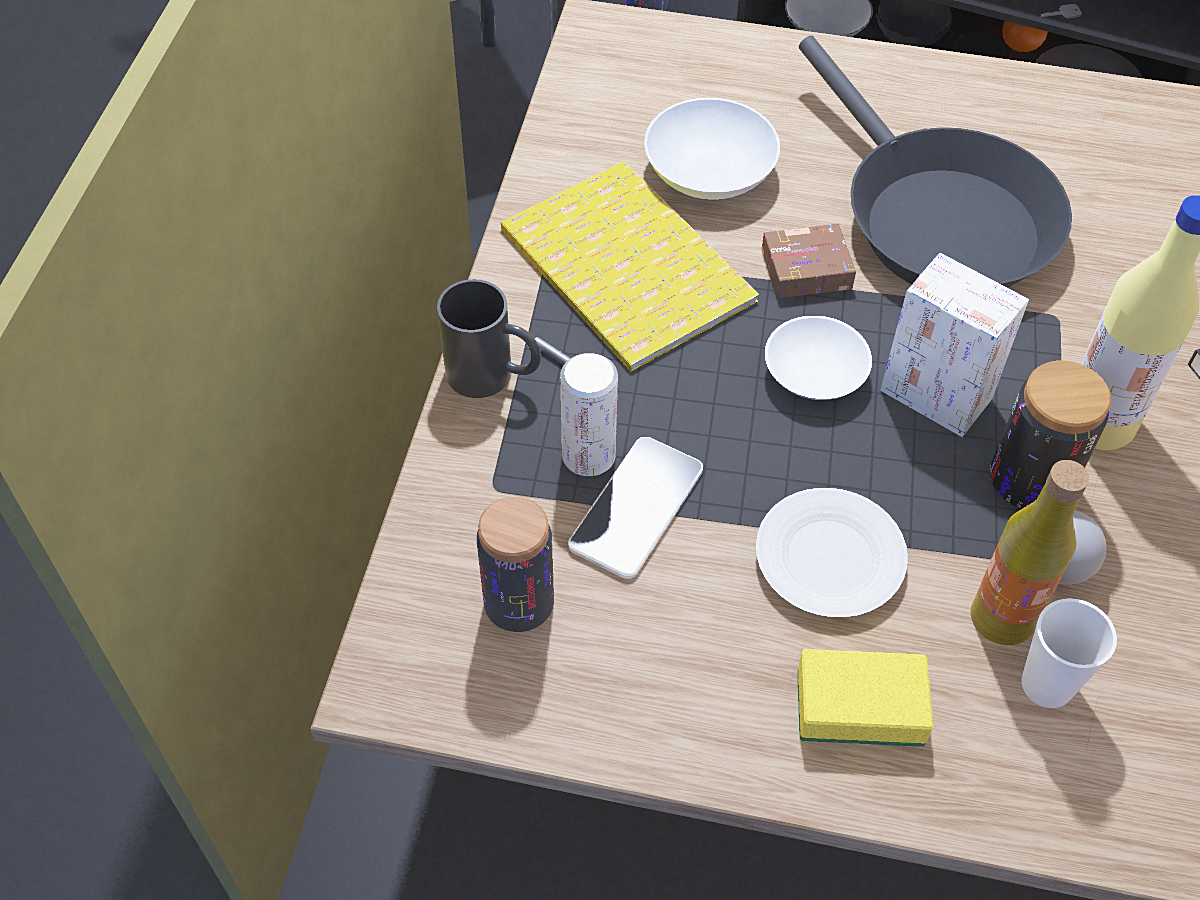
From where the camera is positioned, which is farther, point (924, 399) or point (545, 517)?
point (924, 399)

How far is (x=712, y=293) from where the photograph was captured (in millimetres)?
1573

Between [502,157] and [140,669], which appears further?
[502,157]

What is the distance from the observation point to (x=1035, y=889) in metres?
1.891

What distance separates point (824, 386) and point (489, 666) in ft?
1.501

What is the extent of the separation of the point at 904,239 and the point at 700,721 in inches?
24.76

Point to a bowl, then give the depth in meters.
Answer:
(712, 147), 1.714 meters

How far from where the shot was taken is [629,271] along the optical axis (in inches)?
62.61

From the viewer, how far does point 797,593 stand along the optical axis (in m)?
1.361

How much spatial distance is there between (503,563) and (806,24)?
5.095ft

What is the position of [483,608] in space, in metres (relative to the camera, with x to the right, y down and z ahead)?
(-0.108, 0.147, 1.364)

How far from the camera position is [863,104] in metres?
1.685

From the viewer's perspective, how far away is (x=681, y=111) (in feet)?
5.593

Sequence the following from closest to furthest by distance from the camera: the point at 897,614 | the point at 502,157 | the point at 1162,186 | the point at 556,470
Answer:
the point at 897,614 → the point at 556,470 → the point at 1162,186 → the point at 502,157

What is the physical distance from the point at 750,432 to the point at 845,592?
7.96 inches

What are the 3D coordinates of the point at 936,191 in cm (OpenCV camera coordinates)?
(38.3, -29.4, 167.6)

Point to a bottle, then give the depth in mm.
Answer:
(1146, 326), 1323 mm

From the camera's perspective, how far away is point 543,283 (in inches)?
62.79

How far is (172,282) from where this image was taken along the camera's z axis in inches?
48.62
